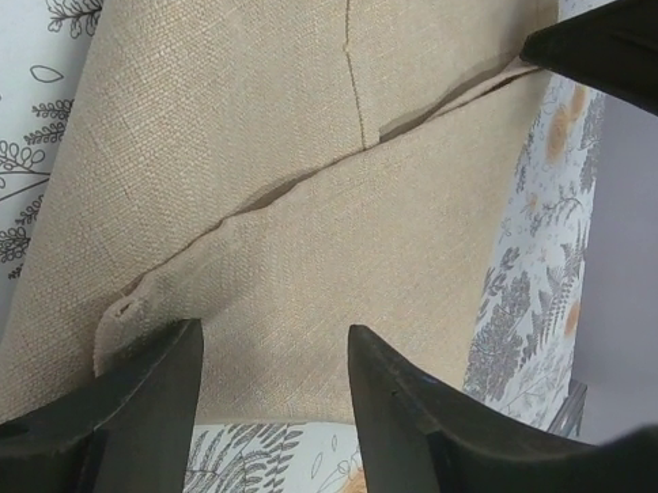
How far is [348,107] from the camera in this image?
18.8 centimetres

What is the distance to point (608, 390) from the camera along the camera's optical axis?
2.147 feet

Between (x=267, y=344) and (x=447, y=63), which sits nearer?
(x=267, y=344)

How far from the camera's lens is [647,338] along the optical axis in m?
0.59

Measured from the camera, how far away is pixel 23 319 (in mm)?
110

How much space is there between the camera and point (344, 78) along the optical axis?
0.18 m

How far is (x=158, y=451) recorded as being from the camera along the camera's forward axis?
3.76 inches

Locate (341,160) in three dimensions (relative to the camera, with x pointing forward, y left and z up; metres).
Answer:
(0.189, -0.004, 0.030)

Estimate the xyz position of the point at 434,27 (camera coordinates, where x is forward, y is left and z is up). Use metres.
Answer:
(0.228, -0.043, 0.090)

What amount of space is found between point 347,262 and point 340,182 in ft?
0.10

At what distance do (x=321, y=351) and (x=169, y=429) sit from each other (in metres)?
0.10

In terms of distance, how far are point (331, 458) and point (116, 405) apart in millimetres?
181

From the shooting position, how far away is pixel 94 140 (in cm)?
11.3

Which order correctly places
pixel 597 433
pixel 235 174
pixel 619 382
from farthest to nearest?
pixel 597 433 > pixel 619 382 > pixel 235 174

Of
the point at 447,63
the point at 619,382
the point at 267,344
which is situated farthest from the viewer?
the point at 619,382

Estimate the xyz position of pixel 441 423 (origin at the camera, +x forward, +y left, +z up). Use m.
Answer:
(0.079, -0.016, -0.026)

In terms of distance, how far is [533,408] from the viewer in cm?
52.1

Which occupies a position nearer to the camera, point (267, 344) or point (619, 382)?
point (267, 344)

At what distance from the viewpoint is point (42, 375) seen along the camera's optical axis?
114 millimetres

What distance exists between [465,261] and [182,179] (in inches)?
7.14

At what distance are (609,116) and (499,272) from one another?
0.23 metres

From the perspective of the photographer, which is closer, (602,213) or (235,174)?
(235,174)
